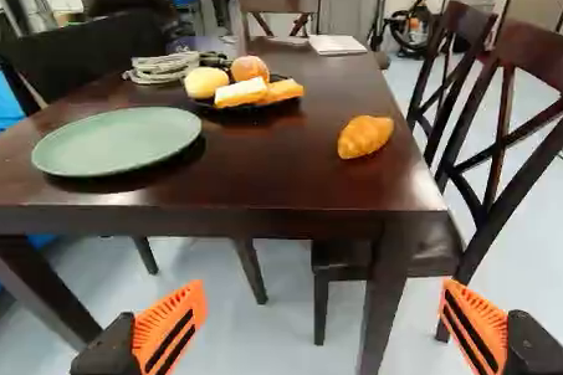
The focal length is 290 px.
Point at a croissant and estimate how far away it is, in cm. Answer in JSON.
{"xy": [366, 135], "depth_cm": 46.8}
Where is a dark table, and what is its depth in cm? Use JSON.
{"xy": [286, 179], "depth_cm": 42.9}
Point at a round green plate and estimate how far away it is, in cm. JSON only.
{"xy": [117, 143], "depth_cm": 49.7}
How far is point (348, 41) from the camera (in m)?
1.120
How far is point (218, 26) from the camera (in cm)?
365.0
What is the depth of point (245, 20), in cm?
127.5
